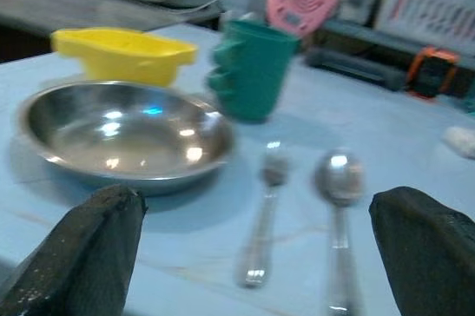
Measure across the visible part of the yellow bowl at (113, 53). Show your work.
True span: about 13.1 cm
Endpoints: (53, 47), (192, 63)
Apparent span = sqrt((192 - 53)^2 + (63 - 47)^2) = 140 px
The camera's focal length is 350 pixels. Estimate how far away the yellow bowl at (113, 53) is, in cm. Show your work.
Depth = focal length * true span / apparent span = 350 * 13.1 / 140 = 32.8 cm
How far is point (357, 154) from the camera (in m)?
0.38
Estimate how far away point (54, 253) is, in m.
0.06
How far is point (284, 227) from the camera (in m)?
0.24
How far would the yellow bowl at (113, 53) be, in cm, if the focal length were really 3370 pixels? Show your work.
Depth = focal length * true span / apparent span = 3370 * 13.1 / 140 = 315.3 cm
